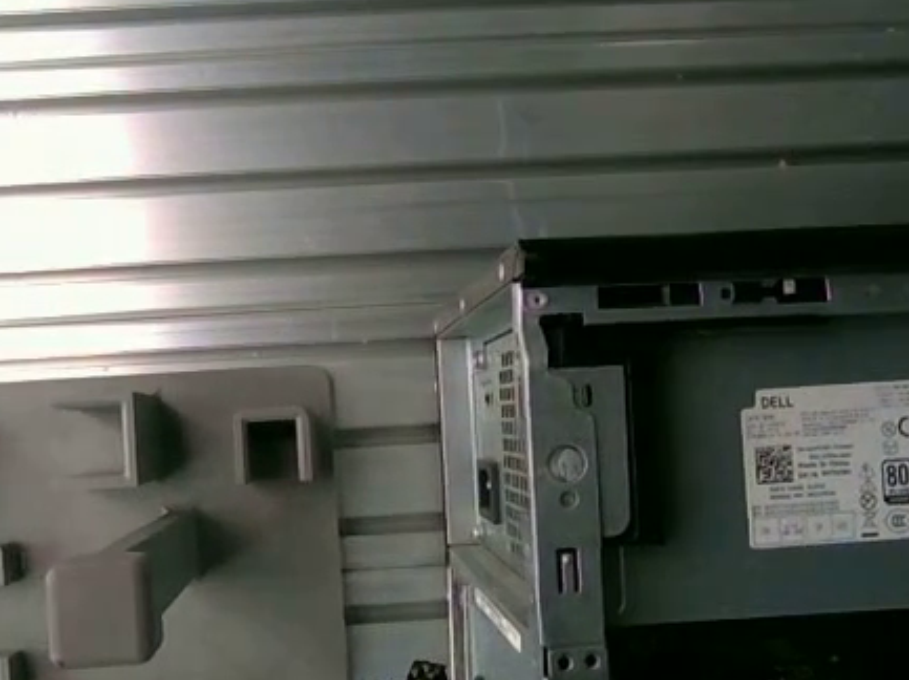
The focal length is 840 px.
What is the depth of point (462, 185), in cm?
38.2
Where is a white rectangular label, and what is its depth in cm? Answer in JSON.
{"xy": [889, 458], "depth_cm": 22.3}
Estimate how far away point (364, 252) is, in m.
0.38
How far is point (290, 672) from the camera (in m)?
0.37
